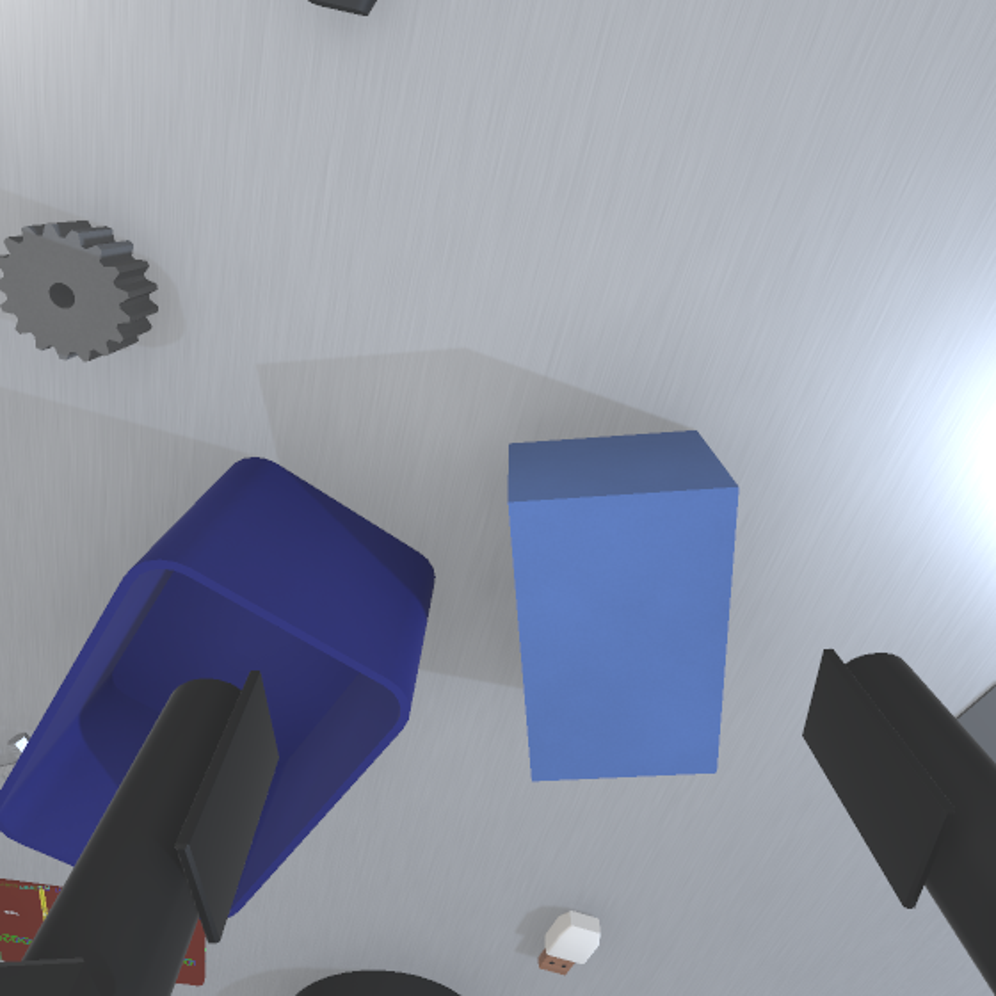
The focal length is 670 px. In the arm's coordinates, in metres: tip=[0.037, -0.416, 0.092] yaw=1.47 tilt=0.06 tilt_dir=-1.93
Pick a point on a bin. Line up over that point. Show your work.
Bin: pixel (198, 632)
Going straight down, the gripper lands at: (535, 558)
Error right in the picture ≈ -0.101 m
Error up in the picture ≈ -0.044 m
Picture right, in the arm's axes = (cos(yaw), sin(yaw)) = (cos(1.47), sin(1.47)) = (0.101, 0.995)
Picture up, in the arm's axes = (-sin(yaw), cos(yaw)) = (-0.995, 0.101)
Move = error right × picture right + error up × picture up = -0.101 × (0.101, 0.995) + (-0.044) × (-0.995, 0.101) = (0.034, -0.105) m
Goal = tip + move = (0.037, -0.416) + (0.034, -0.105) = (0.071, -0.521) m
Length of the move = √(0.034² + (-0.105)²) = 0.110 m
Lined up before moving (within 0.02 m)? 0.110 ≥ 0.02, so no
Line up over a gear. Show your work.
Gear: pixel (95, 283)
Going straight down, the gripper lands at: (535, 558)
Error right in the picture ≈ -0.097 m
Error up in the picture ≈ 0.059 m
Picture right, in the arm's axes = (cos(yaw), sin(yaw)) = (cos(1.47), sin(1.47)) = (0.101, 0.995)
Picture up, in the arm's axes = (-sin(yaw), cos(yaw)) = (-0.995, 0.101)
Move = error right × picture right + error up × picture up = -0.097 × (0.101, 0.995) + 0.059 × (-0.995, 0.101) = (-0.069, -0.091) m
Goal = tip + move = (0.037, -0.416) + (-0.069, -0.091) = (-0.032, -0.507) m
Length of the move = √((-0.069)² + (-0.091)²) = 0.114 m
Lined up before moving (within 0.02 m)? 0.114 ≥ 0.02, so no
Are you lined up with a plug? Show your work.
Plug: pixel (570, 941)
Going straight down, the gripper lands at: (535, 558)
Error right in the picture ≈ 0.016 m
Error up in the picture ≈ -0.188 m
Picture right, in the arm's axes = (cos(yaw), sin(yaw)) = (cos(1.47), sin(1.47)) = (0.101, 0.995)
Picture up, in the arm's axes = (-sin(yaw), cos(yaw)) = (-0.995, 0.101)
Move = error right × picture right + error up × picture up = 0.016 × (0.101, 0.995) + (-0.188) × (-0.995, 0.101) = (0.189, -0.003) m
Goal = tip + move = (0.037, -0.416) + (0.189, -0.003) = (0.226, -0.419) m
Length of the move = √(0.189² + (-0.003)²) = 0.189 m
Lined up (within 0.02 m)? 0.189 ≥ 0.02, so no
